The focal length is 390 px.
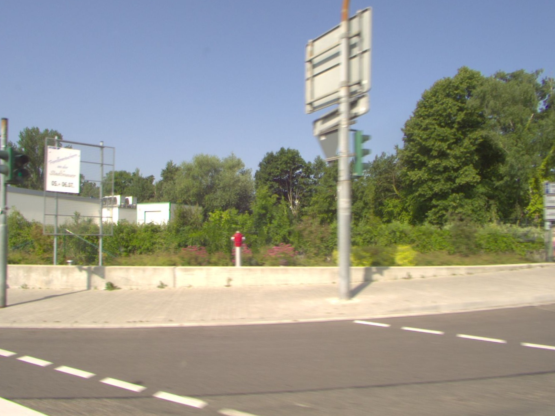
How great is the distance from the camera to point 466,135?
1773 inches

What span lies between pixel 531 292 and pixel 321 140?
4.84 m

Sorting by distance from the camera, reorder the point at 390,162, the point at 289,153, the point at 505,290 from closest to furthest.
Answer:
the point at 505,290, the point at 390,162, the point at 289,153

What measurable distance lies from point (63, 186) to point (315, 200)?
45655 millimetres

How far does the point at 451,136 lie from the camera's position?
133ft

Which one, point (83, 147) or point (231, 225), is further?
point (231, 225)

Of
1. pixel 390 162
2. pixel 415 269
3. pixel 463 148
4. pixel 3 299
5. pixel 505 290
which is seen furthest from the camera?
pixel 390 162

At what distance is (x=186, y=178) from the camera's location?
215 feet

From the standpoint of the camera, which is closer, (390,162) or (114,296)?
(114,296)

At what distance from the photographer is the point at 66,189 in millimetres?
10378

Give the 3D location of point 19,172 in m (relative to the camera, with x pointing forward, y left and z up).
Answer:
(7.11, 5.02, 0.68)

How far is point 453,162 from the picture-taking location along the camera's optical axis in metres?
40.3

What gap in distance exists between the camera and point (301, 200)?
59.6 m

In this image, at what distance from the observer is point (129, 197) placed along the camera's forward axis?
6796cm

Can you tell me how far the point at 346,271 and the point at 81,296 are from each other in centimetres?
542

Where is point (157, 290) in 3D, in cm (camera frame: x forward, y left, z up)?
(825, 265, -176)

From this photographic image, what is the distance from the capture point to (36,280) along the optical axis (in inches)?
346

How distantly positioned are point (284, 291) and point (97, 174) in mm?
6618

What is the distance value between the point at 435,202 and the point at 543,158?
30.6ft

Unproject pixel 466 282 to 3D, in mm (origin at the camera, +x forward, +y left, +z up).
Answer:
(8935, -4147, -1592)

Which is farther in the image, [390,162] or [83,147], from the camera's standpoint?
[390,162]

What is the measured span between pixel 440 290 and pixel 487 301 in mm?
1061

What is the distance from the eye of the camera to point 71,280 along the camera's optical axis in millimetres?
8735
